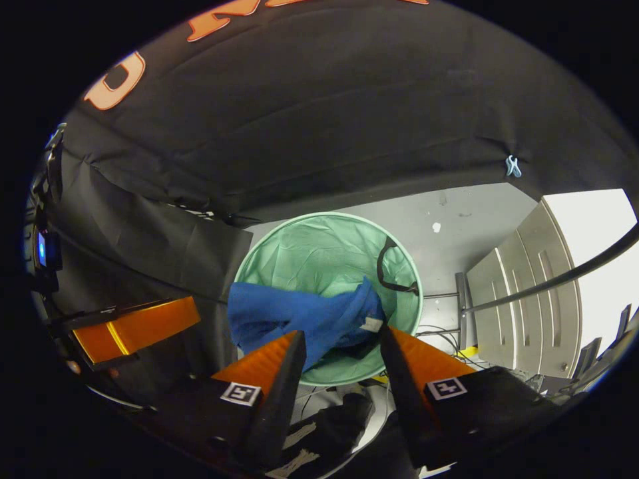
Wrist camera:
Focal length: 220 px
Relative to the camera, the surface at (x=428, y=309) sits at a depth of 71.1 centimetres.
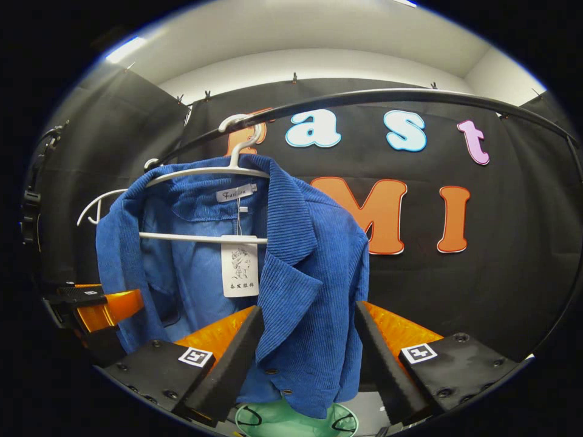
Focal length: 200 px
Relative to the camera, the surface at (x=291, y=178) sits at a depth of 25.3 centimetres.
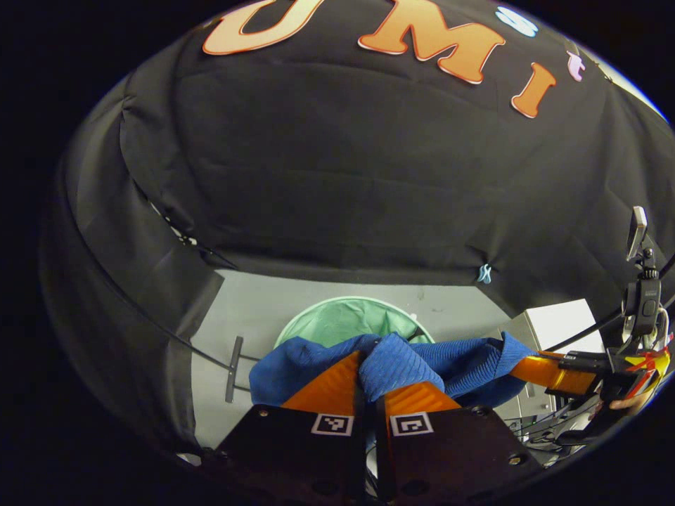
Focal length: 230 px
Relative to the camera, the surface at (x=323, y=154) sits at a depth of 55.3 centimetres.
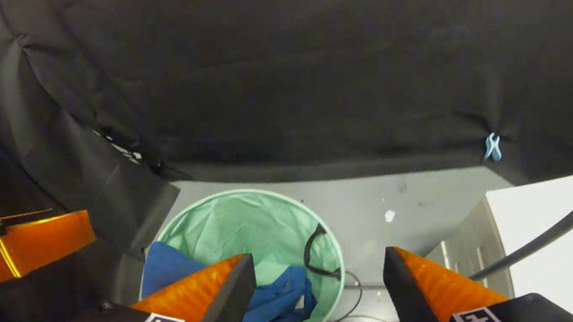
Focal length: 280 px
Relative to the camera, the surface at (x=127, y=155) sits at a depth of 101.2 centimetres.
